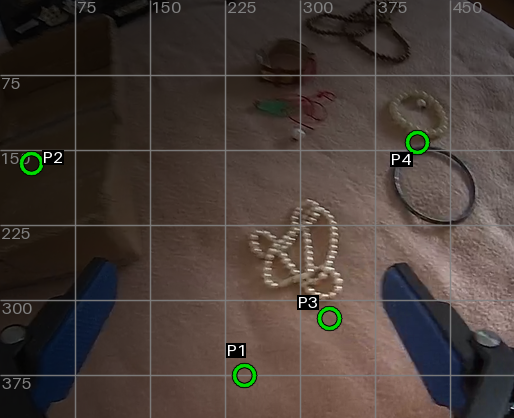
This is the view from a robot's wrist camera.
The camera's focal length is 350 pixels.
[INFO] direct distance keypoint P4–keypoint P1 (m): 0.214
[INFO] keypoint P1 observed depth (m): 0.177
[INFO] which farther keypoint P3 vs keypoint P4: keypoint P4
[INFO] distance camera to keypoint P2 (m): 0.262
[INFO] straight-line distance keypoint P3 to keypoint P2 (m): 0.274
